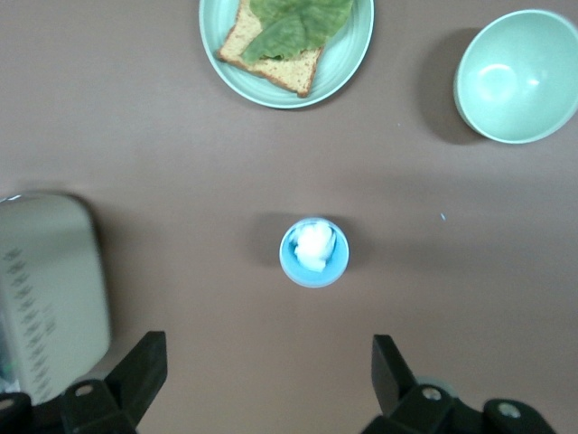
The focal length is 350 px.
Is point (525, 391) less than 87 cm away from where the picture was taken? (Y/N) Y
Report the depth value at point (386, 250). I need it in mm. 472 mm
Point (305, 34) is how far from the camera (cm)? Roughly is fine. 39 cm
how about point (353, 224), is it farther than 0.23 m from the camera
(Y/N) Y
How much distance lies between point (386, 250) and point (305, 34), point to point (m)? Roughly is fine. 0.29 m
